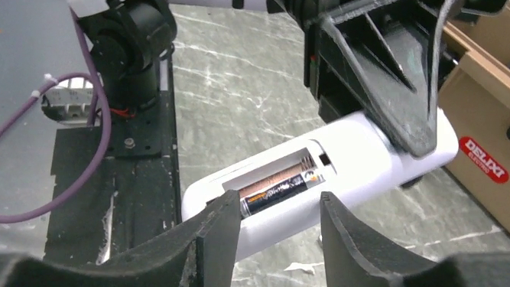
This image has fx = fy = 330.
Query: If we only count the gripper's forward direction, how far is the battery at (306, 179) from the fingertips?
Result: Still 10 millimeters.
Query: Would lining up on the battery at (306, 179) mean heading right? Reply YES or NO.
Result: YES
